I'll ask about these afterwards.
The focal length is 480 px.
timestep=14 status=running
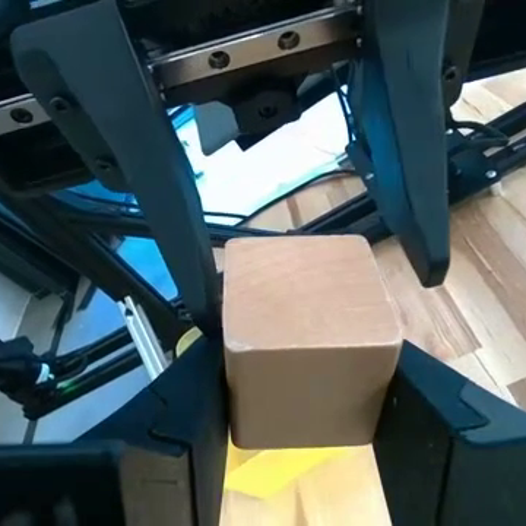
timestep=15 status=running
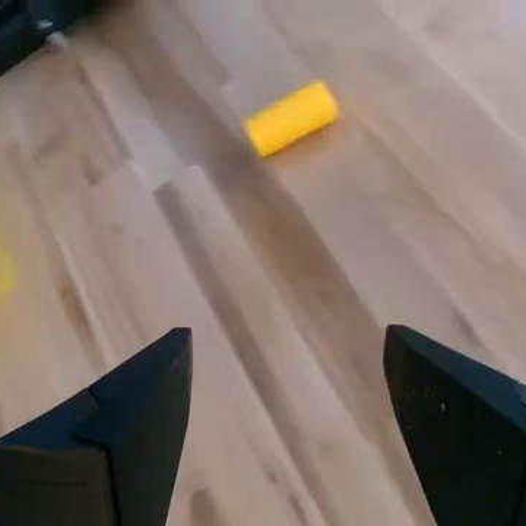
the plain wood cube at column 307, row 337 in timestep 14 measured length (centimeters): 4.2
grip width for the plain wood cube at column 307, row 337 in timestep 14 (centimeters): 2.9
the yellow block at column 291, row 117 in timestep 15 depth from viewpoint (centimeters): 32.9
